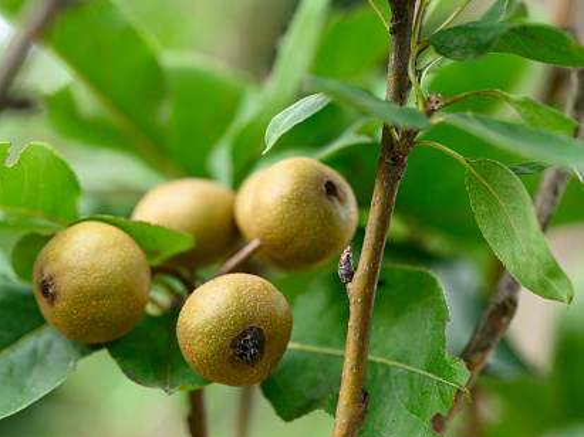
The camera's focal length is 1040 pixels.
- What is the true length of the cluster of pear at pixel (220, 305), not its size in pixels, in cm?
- 9.8 cm.
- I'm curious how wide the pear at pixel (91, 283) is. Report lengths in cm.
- 3.6 cm.
